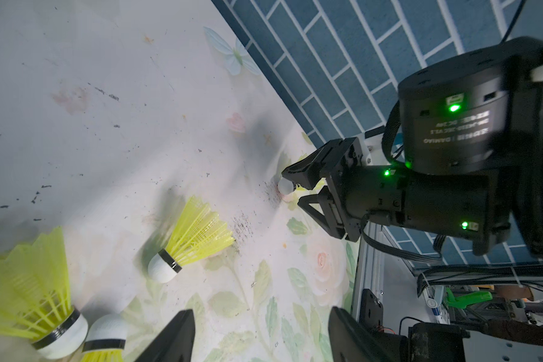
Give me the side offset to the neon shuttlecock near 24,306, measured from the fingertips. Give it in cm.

From here, 14.1 cm left.

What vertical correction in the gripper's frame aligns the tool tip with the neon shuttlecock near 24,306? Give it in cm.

Move the gripper 2.1 cm down.

